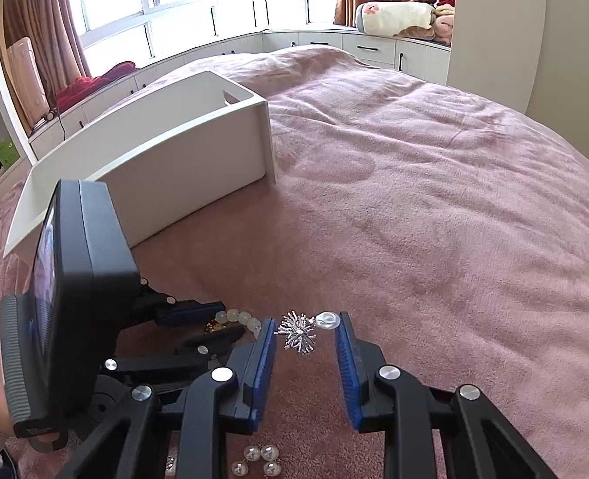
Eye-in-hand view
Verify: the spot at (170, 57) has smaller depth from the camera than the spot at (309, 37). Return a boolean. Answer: True
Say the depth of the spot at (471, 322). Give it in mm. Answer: 168 mm.
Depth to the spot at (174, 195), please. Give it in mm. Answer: 239 mm.
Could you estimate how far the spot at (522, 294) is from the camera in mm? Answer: 170 mm.
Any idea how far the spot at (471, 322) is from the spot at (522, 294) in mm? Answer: 66 mm.
